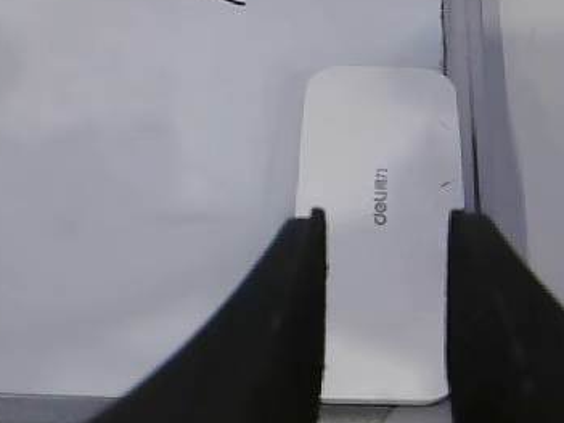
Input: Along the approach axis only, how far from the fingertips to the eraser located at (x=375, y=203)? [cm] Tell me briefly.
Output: 14.4 centimetres in the pointing direction.
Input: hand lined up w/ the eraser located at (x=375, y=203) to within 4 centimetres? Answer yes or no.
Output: no
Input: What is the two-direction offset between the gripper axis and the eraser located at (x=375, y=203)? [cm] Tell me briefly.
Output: It's 0.1 centimetres left and 7.8 centimetres down.
